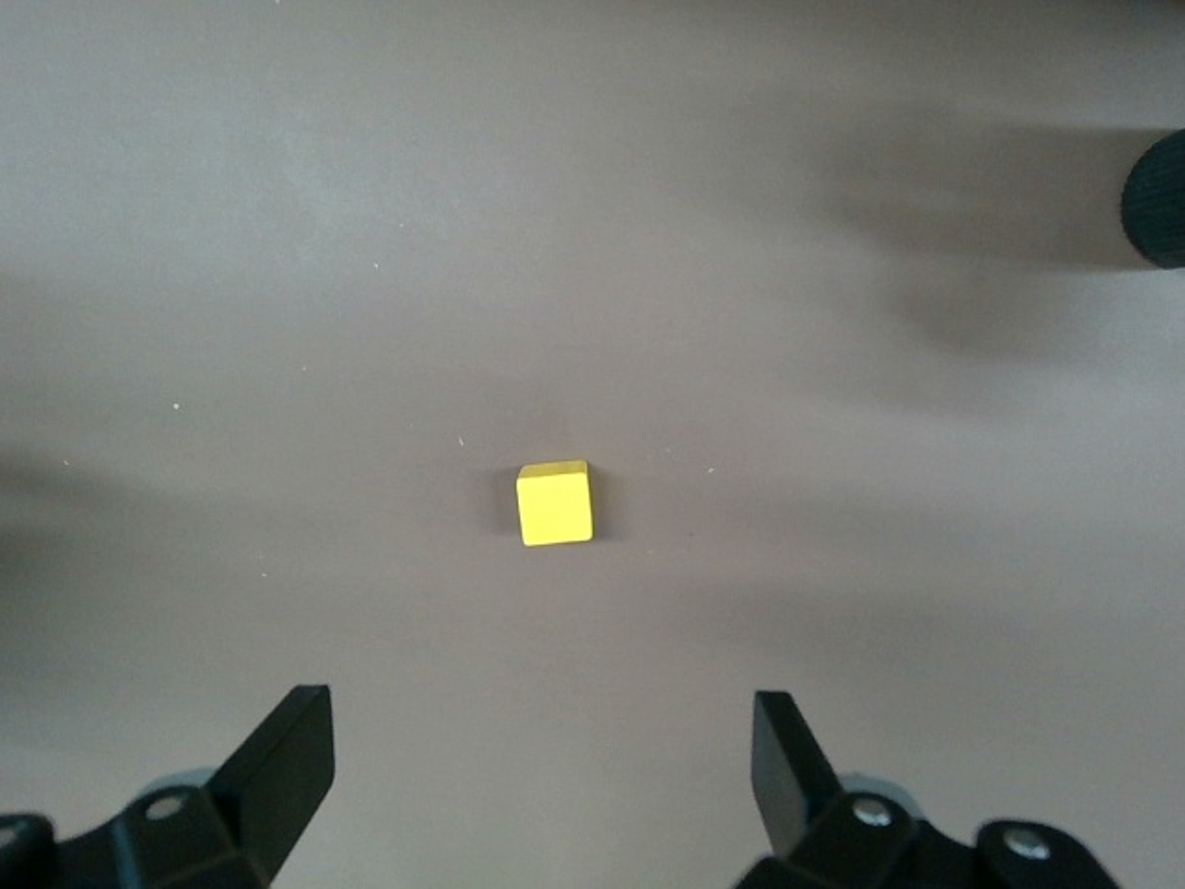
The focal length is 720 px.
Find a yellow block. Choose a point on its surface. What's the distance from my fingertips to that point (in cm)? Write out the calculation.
Where the fingertips would meet: pixel (549, 708), depth ≈ 16.4 cm
Yellow block: pixel (552, 502), depth ≈ 50.6 cm
Forward = object depth − fingertip depth = 50.6 − 16.4 = 34.2 cm
Right of the fingertips ≈ -2.0 cm
Down from the fingertips ≈ -2.1 cm
Straight-line distance = √(forward² + right² + down²) = √(34.2² + (-2.0)² + (-2.1)²) = 34.3 cm
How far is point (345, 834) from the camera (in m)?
0.621
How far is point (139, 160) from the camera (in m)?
0.513
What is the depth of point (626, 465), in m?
0.551
